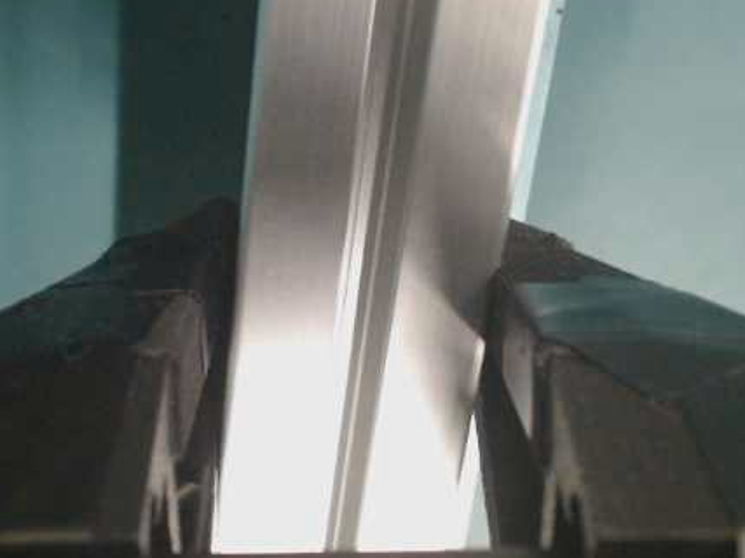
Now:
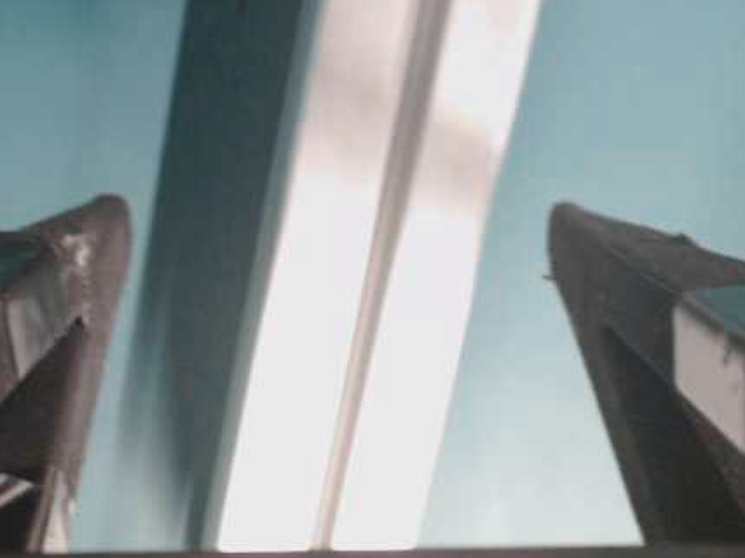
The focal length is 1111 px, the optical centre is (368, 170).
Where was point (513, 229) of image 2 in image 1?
[571, 206]
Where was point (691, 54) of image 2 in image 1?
out of view
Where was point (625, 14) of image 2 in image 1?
out of view
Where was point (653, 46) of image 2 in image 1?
out of view
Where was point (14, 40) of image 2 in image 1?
out of view
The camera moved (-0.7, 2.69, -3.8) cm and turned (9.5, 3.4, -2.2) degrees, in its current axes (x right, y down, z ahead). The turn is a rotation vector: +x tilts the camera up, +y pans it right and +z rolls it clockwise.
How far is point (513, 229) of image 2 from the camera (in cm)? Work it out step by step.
Same point in image 1: (571, 206)
Lens distortion: small
Without the rotation = (571, 206) rotated by (-9.5, -3.4, 2.2) degrees = (502, 399)
Disparity in y = 399 - 229 = 170 px
Pixels from centre = 399 - 170 = 229 px
Depth = (focal length * move down - pixels from centre * move ahead) / disparity = (1111 * 2.69 - 229 * (-3.8)) / 170 = (2988.59 - (-870.2)) / 170 = 3858.79 / 170 = 22.7 cm
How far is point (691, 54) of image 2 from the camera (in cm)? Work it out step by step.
Same point in image 1: out of view, so can't triangulate
Depth by eye ≈ 22.2 cm
